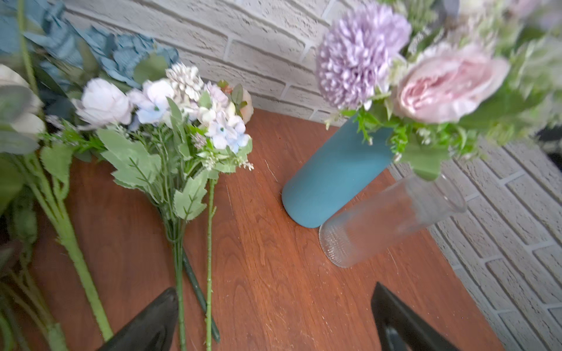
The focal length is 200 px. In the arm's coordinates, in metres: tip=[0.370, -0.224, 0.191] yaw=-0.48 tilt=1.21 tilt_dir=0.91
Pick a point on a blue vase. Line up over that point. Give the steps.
Blue vase: at (348, 162)
Where the gripper would land: (201, 333)
Offset right in the image ≈ 0.125 m
Offset up in the image ≈ 0.168 m
Image right, in the arm's axes = (cos(yaw), sin(yaw)) = (cos(-0.48), sin(-0.48)) = (0.887, -0.462)
Image up, in the arm's axes = (-sin(yaw), cos(yaw)) = (0.462, 0.887)
Move = offset right × image right + offset up × image up = 0.125 × (0.887, -0.462) + 0.168 × (0.462, 0.887) = (0.188, 0.091) m
Goal = tip + move = (0.370, -0.224) + (0.188, 0.091) = (0.558, -0.133) m
Distance to move = √(0.188² + 0.091²) = 0.209 m
Lined up before moving (within 0.02 m)? 0.209 ≥ 0.02, so no
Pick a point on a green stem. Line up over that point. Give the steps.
Green stem: at (211, 208)
Where the gripper would land: (201, 333)
Offset right in the image ≈ -0.021 m (measured in the arm's xy plane; from this camera angle, the point appears right of the landing spot)
Offset up in the image ≈ 0.132 m
Image right, in the arm's axes = (cos(yaw), sin(yaw)) = (cos(-0.48), sin(-0.48)) = (0.887, -0.462)
Image up, in the arm's axes = (-sin(yaw), cos(yaw)) = (0.462, 0.887)
Move = offset right × image right + offset up × image up = -0.021 × (0.887, -0.462) + 0.132 × (0.462, 0.887) = (0.042, 0.127) m
Goal = tip + move = (0.370, -0.224) + (0.042, 0.127) = (0.412, -0.097) m
Distance to move = √(0.042² + 0.127²) = 0.134 m
Lined up before moving (within 0.02 m)? 0.134 ≥ 0.02, so no
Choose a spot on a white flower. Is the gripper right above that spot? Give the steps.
White flower: at (104, 106)
Where the gripper would land: (201, 333)
Offset right in the image ≈ -0.144 m
Offset up in the image ≈ 0.147 m
Image right, in the arm's axes = (cos(yaw), sin(yaw)) = (cos(-0.48), sin(-0.48)) = (0.887, -0.462)
Image up, in the arm's axes = (-sin(yaw), cos(yaw)) = (0.462, 0.887)
Move = offset right × image right + offset up × image up = -0.144 × (0.887, -0.462) + 0.147 × (0.462, 0.887) = (-0.060, 0.197) m
Goal = tip + move = (0.370, -0.224) + (-0.060, 0.197) = (0.310, -0.027) m
Distance to move = √((-0.060)² + 0.197²) = 0.206 m
Lined up (within 0.02 m)? 0.206 ≥ 0.02, so no
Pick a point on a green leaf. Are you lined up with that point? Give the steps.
Green leaf: at (151, 68)
Where the gripper would land: (201, 333)
Offset right in the image ≈ -0.138 m
Offset up in the image ≈ 0.236 m
Image right, in the arm's axes = (cos(yaw), sin(yaw)) = (cos(-0.48), sin(-0.48)) = (0.887, -0.462)
Image up, in the arm's axes = (-sin(yaw), cos(yaw)) = (0.462, 0.887)
Move = offset right × image right + offset up × image up = -0.138 × (0.887, -0.462) + 0.236 × (0.462, 0.887) = (-0.013, 0.273) m
Goal = tip + move = (0.370, -0.224) + (-0.013, 0.273) = (0.357, 0.049) m
Distance to move = √((-0.013)² + 0.273²) = 0.273 m
Lined up (within 0.02 m)? 0.273 ≥ 0.02, so no
